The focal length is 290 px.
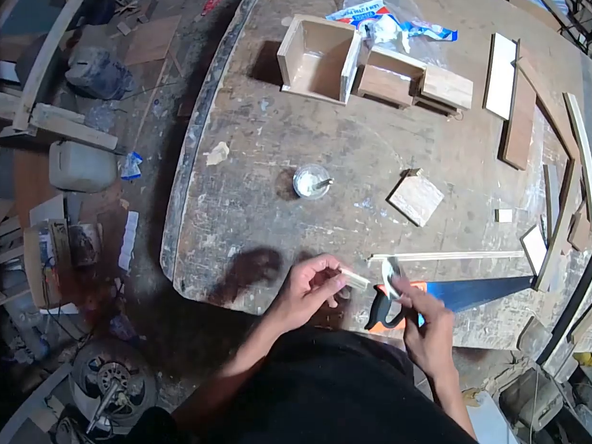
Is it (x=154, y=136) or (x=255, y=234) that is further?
(x=154, y=136)

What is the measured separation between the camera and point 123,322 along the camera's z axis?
4.702 ft

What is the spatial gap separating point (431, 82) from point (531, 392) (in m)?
1.654

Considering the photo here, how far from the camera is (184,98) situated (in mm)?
1453

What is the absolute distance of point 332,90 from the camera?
0.653 m

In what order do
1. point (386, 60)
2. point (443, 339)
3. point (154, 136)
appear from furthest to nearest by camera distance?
point (154, 136)
point (386, 60)
point (443, 339)

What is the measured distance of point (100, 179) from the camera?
4.277 feet

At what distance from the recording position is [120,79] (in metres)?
1.374

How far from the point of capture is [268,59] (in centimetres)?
66.7

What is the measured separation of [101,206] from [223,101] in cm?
123.9

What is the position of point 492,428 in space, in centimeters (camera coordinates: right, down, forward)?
(103.3, 109.9, 101.6)

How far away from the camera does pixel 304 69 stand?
2.130 feet

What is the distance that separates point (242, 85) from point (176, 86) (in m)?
1.038

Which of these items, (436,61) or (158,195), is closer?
(436,61)

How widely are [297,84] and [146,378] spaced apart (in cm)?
165.6

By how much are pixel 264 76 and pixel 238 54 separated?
4.08 inches

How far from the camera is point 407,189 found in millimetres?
648

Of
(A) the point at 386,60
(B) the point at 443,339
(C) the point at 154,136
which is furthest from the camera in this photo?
(C) the point at 154,136

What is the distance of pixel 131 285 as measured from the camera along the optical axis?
58.56 inches

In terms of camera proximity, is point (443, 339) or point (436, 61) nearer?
point (443, 339)

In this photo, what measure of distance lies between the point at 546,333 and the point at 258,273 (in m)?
0.896

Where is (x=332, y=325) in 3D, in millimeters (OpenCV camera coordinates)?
(83, 244, 661)

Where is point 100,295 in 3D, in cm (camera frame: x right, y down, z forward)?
(-118.5, 38.9, 142.9)
